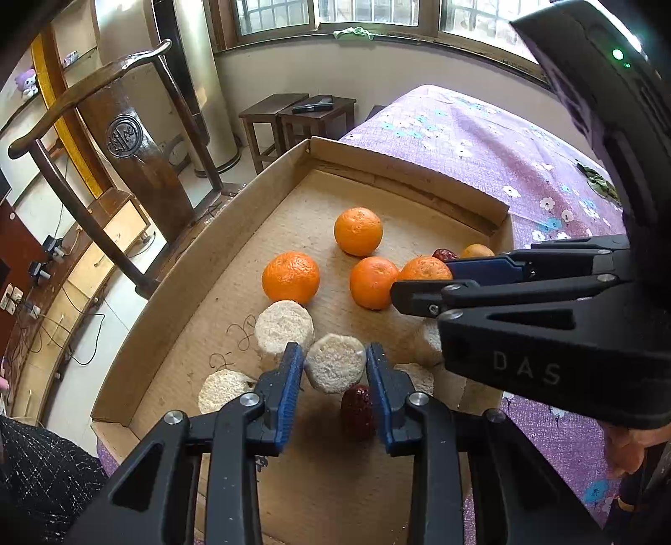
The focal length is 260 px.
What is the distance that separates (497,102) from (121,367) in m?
1.450

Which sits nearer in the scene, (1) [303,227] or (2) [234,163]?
(1) [303,227]

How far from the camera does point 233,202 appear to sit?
0.574 ft

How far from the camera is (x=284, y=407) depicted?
7.7cm

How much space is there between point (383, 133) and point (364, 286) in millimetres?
268

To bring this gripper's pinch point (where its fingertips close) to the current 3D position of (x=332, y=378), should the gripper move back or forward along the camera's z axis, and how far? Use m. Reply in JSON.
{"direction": "back", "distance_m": 0.023}

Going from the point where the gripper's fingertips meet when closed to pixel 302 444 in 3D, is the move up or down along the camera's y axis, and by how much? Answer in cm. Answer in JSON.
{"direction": "down", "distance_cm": 5.9}

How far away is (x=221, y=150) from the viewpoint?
1517mm

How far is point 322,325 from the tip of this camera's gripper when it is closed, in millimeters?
36

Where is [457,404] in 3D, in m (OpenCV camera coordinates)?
(0.080, 0.080, 0.141)

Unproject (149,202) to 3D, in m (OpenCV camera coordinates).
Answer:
(-0.438, -0.190, 0.471)

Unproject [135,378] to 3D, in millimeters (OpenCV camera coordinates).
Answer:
(-134, 65, 126)

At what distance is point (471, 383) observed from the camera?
14.3cm

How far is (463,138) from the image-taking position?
0.334 metres

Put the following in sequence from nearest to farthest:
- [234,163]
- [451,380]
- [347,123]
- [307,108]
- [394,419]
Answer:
[394,419] → [451,380] → [307,108] → [347,123] → [234,163]

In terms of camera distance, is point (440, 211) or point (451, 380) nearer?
point (451, 380)

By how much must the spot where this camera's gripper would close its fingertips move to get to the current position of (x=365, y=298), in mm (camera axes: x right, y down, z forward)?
(19, -25, 27)

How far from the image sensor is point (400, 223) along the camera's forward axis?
0.708 ft

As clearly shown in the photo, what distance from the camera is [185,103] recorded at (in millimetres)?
455

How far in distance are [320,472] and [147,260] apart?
1.565 meters

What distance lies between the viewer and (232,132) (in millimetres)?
1630

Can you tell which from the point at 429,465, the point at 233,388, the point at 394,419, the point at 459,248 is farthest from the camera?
the point at 459,248

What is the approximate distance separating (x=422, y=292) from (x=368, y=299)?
1.72 inches

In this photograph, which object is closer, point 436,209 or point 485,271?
point 485,271

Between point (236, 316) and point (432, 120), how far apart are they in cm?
43.0

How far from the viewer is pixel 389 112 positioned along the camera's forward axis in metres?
0.355

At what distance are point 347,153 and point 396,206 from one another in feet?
0.227
